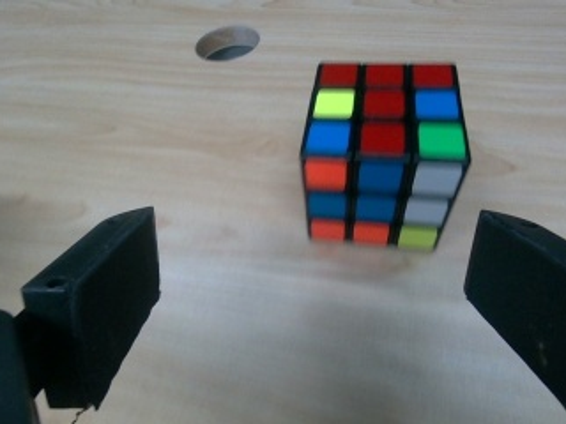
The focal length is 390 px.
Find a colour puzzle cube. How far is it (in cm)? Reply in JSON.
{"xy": [384, 149], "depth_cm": 13.1}
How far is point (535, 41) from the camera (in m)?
0.245
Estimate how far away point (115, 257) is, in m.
0.076
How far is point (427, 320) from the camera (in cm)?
14.9
